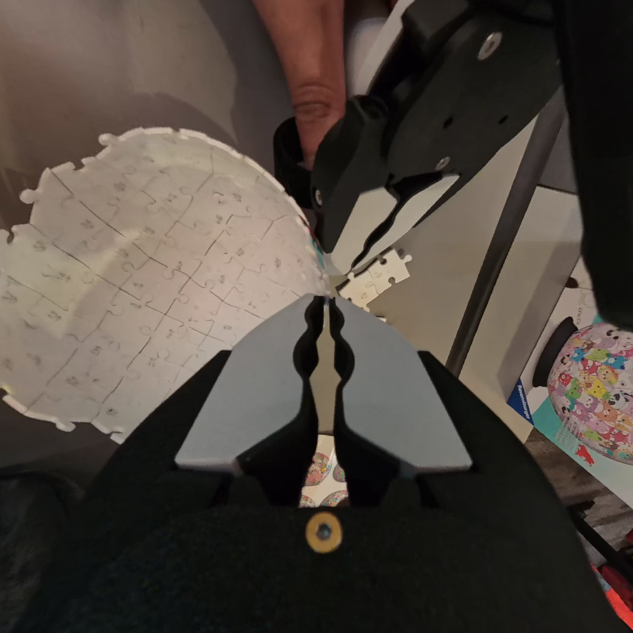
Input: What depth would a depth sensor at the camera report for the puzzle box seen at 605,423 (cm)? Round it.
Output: The puzzle box seen at 605,423 appears at a camera distance of 25 cm.
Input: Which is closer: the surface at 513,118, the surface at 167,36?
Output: Between the surface at 513,118 and the surface at 167,36, the one that comes first in depth is the surface at 513,118.
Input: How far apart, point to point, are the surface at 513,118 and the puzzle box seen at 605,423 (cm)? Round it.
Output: Measured point to point, the surface at 513,118 and the puzzle box seen at 605,423 are 28 cm apart.
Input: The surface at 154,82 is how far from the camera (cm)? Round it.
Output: The camera sees the surface at 154,82 at a depth of 16 cm.
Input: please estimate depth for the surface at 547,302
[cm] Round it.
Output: Along the camera's viewing axis, the surface at 547,302 is 30 cm out.
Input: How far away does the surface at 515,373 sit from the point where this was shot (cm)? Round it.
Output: Seen from the camera, the surface at 515,373 lies at a depth of 33 cm.
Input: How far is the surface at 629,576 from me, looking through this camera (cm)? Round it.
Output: In this image, the depth of the surface at 629,576 is roughly 170 cm.
